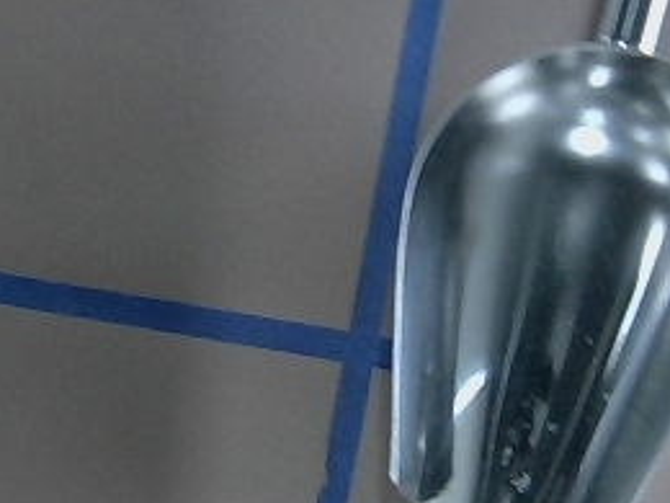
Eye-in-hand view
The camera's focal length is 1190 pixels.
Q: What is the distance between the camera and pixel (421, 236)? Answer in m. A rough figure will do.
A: 0.34m
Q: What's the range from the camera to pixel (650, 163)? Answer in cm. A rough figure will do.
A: 33cm
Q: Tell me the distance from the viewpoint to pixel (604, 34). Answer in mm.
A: 333mm
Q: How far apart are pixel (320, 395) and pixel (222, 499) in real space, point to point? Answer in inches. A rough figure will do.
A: 2in
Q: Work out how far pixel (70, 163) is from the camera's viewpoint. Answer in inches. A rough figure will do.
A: 15in
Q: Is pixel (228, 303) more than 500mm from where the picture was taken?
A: nope
